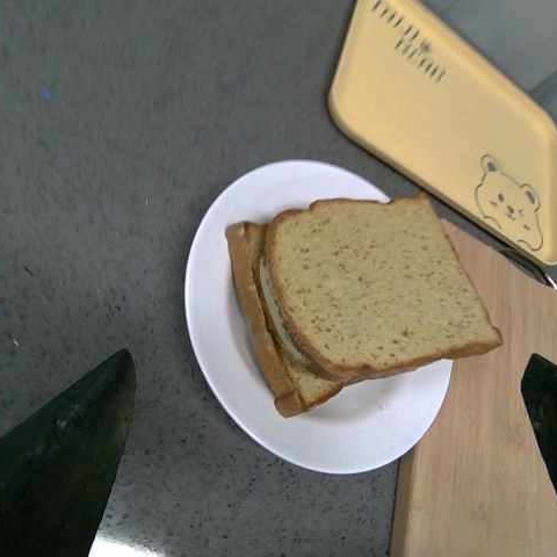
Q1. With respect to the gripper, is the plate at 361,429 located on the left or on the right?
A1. right

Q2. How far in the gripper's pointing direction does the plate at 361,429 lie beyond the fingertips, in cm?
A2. 12

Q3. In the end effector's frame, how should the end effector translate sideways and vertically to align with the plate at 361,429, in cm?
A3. 4 to the right / 15 down

